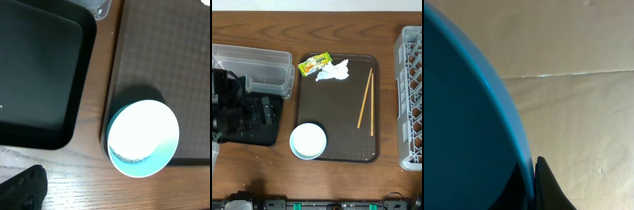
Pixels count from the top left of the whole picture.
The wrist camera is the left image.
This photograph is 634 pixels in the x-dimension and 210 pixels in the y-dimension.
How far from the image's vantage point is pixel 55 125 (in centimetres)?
30.0

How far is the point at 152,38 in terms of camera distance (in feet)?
1.063

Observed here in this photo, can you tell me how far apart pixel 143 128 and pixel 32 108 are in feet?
0.560

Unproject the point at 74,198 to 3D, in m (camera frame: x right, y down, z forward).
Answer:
(-0.048, 0.148, 0.324)

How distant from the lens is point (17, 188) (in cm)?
8.0

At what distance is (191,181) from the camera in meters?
0.392

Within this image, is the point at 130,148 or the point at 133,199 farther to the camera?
the point at 133,199

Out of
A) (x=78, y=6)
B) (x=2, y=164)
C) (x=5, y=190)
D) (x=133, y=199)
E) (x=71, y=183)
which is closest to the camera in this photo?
(x=5, y=190)

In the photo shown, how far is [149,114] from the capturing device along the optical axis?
320 millimetres

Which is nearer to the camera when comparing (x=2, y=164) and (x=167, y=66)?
(x=2, y=164)

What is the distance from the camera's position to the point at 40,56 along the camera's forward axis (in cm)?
28.2

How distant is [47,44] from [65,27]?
0.035m

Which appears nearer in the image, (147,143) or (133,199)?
(147,143)

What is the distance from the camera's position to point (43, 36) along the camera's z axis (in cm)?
27.9

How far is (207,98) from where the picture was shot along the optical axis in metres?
0.374

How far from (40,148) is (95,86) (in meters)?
0.116

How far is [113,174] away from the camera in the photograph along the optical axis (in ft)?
1.109

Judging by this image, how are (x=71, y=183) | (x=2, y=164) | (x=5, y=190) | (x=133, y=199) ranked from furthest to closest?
(x=133, y=199) > (x=71, y=183) > (x=2, y=164) > (x=5, y=190)

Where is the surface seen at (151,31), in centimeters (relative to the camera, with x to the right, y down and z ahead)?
(7.7, -12.1, 32.2)

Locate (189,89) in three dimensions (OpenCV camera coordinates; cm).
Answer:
(16.0, -2.9, 35.9)

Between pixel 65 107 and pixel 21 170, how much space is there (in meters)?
0.107

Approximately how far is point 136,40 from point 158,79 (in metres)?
0.076

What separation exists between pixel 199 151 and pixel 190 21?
0.253 metres
